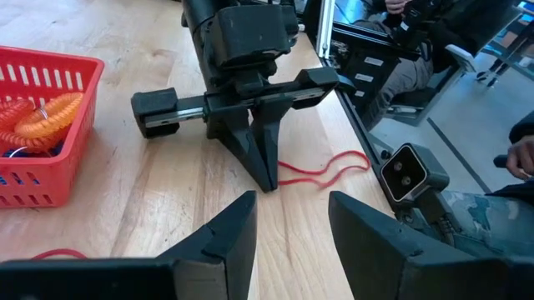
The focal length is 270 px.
1. Say whether the arm needs to shift left or right to align with the red basket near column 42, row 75.
left
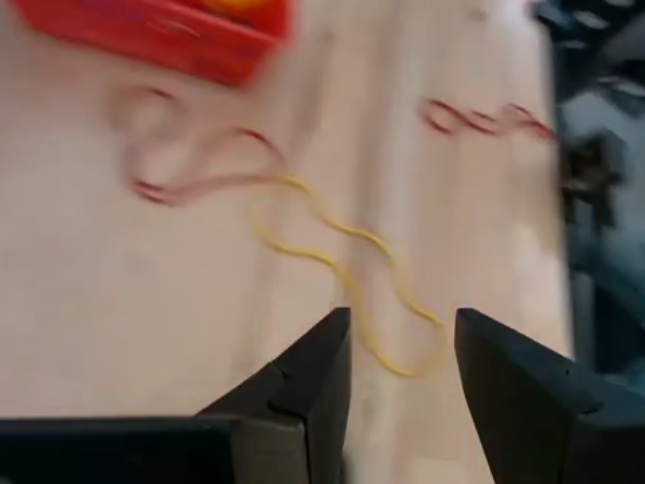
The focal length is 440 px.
2. Say whether the arm needs to shift left or right to align with the red basket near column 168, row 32.
left
